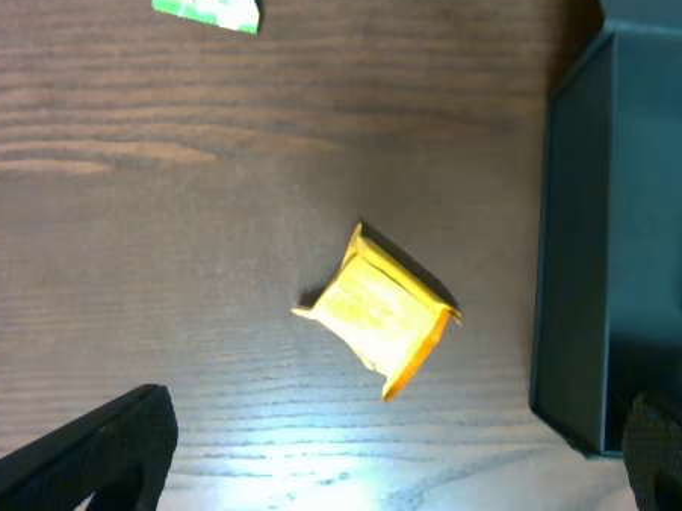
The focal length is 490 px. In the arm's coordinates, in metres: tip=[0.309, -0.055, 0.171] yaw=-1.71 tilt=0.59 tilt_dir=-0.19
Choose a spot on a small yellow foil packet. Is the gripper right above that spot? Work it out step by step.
Small yellow foil packet: pixel (378, 307)
Where the gripper would land: (383, 348)
Gap right in the picture ≈ -0.003 m
Gap up in the picture ≈ 0.021 m
Picture right, in the arm's axes = (cos(yaw), sin(yaw)) = (cos(-1.71), sin(-1.71)) = (-0.139, -0.990)
Picture up, in the arm's axes = (-sin(yaw), cos(yaw)) = (0.990, -0.139)
Move = gap right × picture right + gap up × picture up = -0.003 × (-0.139, -0.990) + 0.021 × (0.990, -0.139) = (0.021, 0.000) m
New position = tip + move = (0.309, -0.055) + (0.021, 0.000) = (0.330, -0.055) m
Length of the move = √(0.021² + 0.000²) = 0.021 m
Lined up (within 0.02 m)? 0.021 ≥ 0.02, so no
